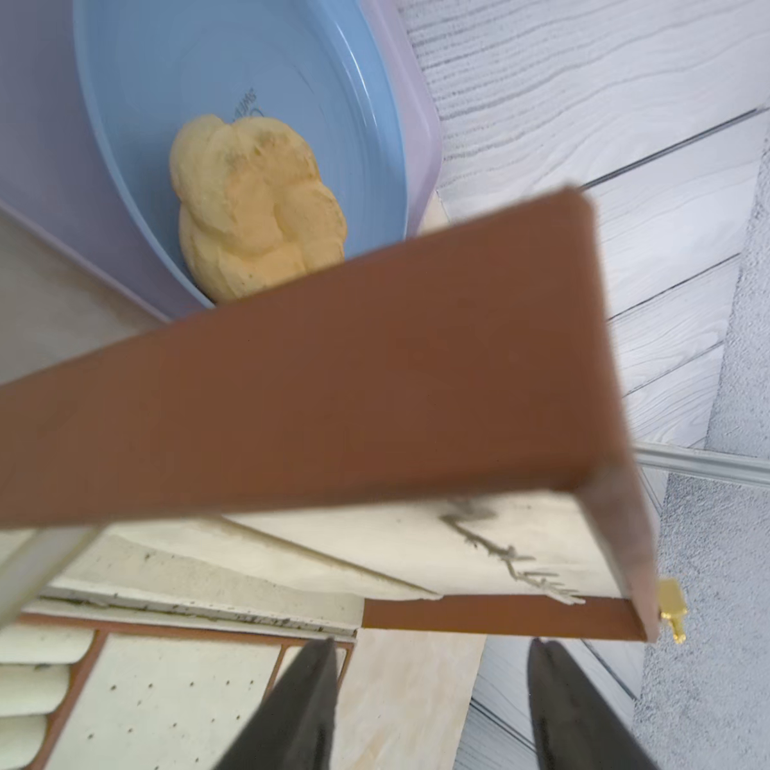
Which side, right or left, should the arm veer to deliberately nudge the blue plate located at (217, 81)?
Left.

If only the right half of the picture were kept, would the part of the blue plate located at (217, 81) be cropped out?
Yes.

